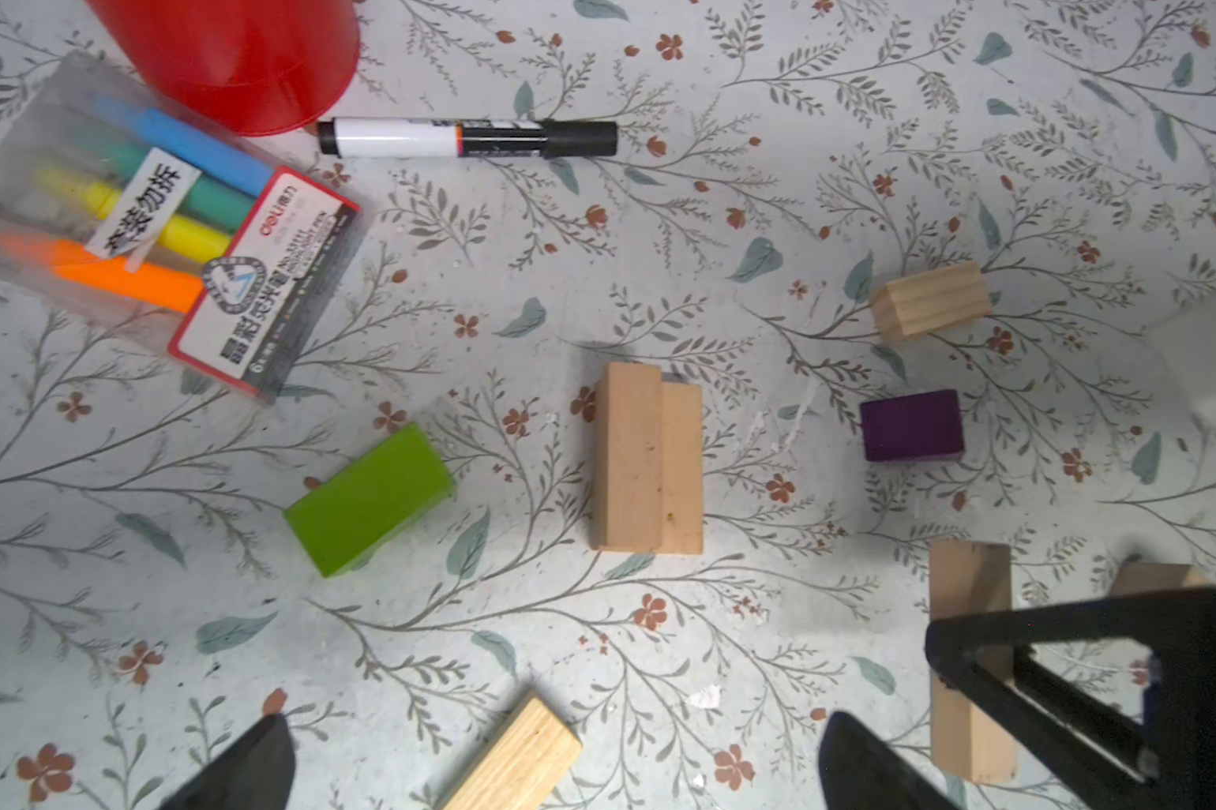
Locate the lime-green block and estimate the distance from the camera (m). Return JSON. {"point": [371, 499], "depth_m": 0.210}
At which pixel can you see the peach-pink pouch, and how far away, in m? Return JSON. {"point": null, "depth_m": null}
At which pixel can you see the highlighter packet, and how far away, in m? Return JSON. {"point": [148, 230], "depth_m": 0.223}
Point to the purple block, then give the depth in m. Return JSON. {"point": [912, 426], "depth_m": 0.268}
